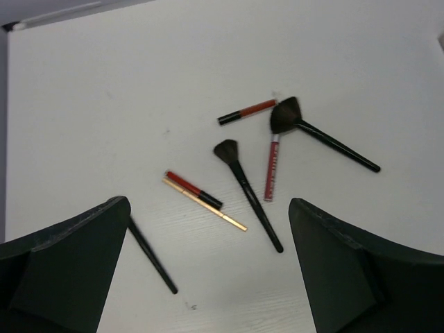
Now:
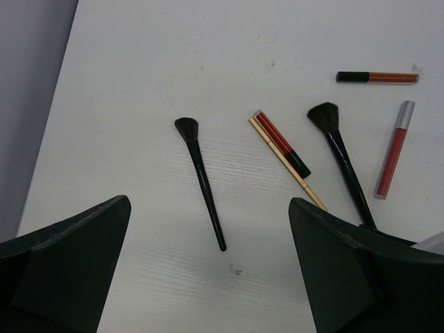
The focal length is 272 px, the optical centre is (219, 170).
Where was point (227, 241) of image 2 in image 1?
[176, 284]
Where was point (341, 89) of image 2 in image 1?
[225, 129]
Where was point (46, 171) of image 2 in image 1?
hidden
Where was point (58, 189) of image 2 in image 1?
hidden
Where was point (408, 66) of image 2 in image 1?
[269, 93]
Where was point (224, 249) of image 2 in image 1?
[176, 292]
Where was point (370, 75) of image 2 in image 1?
[241, 111]
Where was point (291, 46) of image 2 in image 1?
[176, 112]
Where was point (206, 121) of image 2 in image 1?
[130, 194]
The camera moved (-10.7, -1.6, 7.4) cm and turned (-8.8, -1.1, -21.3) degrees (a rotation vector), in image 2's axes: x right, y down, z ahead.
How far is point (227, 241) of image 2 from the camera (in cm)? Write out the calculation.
Same point in image 1: (176, 284)
Lens distortion: small
Corrected for the turn = (176, 284) rotated by (8.8, 1.1, 21.3) degrees = (154, 217)
Shift in x = 154 - 227 = -73 px
Pixels from centre = 154 - 219 = -65 px
Depth = (focal length * move right - pixels from centre * move ahead) / shift = (272 * (-10.7) - (-65) * 7.4) / (-73) = (-2910.4 - (-481)) / (-73) = -2429.4 / (-73) = 33.3 cm
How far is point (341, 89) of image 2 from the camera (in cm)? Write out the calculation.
Same point in image 1: (225, 129)
Lens distortion: small
Corrected for the turn = (225, 129) rotated by (8.8, 1.1, 21.3) degrees = (253, 92)
Shift in x = 253 - 341 = -88 px
Pixels from centre = 253 - 219 = 34 px
Depth = (focal length * move right - pixels from centre * move ahead) / shift = (272 * (-10.7) - 34 * 7.4) / (-88) = (-2910.4 - 251.6) / (-88) = -3162 / (-88) = 35.9 cm
